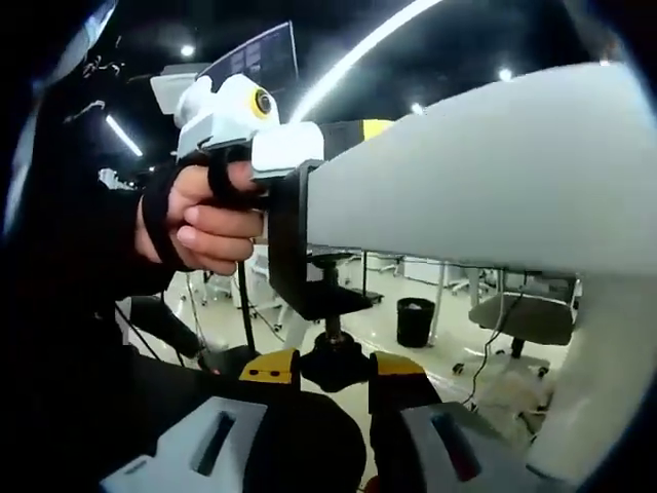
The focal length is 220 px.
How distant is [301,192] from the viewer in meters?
0.066

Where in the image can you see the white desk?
(494,174)

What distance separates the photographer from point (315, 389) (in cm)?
89.0

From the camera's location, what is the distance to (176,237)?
0.365 feet

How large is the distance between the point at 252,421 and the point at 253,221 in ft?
0.360

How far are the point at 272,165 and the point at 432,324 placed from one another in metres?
1.524

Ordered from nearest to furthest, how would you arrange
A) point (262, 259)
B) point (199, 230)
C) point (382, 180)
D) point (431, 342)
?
point (382, 180), point (199, 230), point (431, 342), point (262, 259)

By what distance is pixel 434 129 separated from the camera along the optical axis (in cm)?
3.3

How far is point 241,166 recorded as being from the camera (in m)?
0.090

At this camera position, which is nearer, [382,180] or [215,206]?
[382,180]

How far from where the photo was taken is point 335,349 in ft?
0.298

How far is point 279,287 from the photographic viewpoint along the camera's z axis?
89 mm

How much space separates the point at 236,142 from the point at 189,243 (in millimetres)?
65

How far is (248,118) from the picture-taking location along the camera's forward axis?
0.112 m

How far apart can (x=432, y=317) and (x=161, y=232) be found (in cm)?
152.0

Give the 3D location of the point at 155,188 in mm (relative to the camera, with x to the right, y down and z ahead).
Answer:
(-106, -34, 89)

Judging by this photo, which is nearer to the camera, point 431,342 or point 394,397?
point 394,397

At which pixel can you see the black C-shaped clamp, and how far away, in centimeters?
(292, 257), 7.4 centimeters

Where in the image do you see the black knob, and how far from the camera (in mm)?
(334, 363), 88 mm

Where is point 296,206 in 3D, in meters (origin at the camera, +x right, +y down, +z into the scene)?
(-0.014, -0.013, 0.069)
